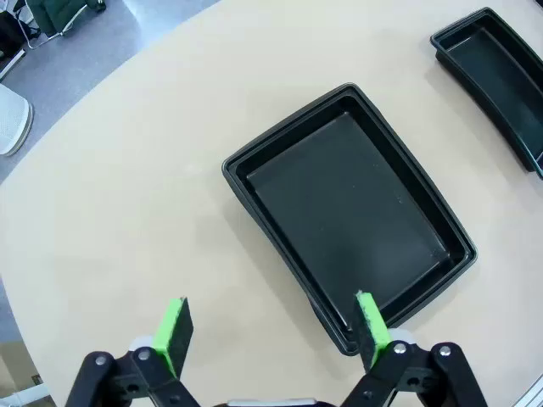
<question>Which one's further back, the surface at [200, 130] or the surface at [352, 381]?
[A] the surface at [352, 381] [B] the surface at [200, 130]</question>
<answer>B</answer>
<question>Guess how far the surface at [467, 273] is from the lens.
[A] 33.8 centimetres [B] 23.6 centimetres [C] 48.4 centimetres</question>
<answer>B</answer>
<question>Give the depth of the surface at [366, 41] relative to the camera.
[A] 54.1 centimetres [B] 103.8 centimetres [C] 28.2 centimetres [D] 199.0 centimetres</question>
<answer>C</answer>
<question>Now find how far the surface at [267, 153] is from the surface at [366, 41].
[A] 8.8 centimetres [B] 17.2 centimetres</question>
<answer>B</answer>
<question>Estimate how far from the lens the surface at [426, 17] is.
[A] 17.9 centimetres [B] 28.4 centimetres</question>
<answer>B</answer>
